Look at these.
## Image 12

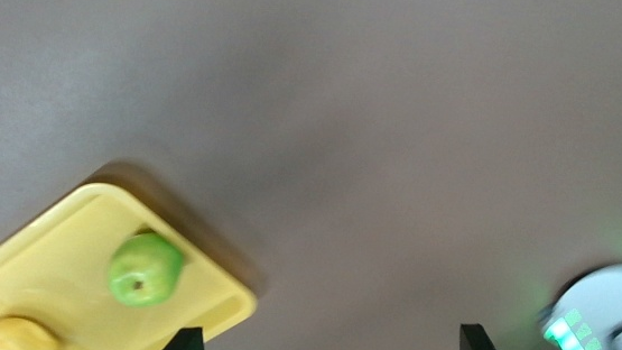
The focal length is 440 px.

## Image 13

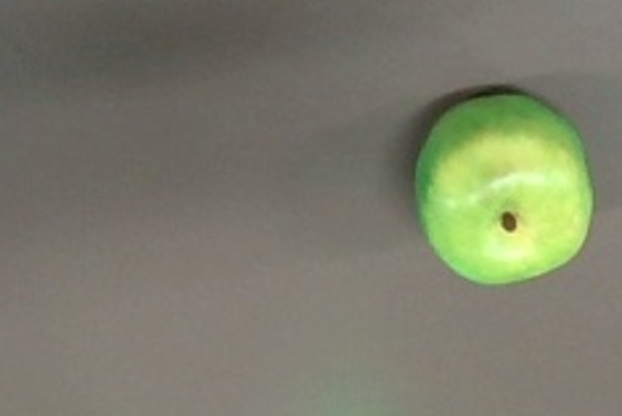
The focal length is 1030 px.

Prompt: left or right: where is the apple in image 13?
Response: right

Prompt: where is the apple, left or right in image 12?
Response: left

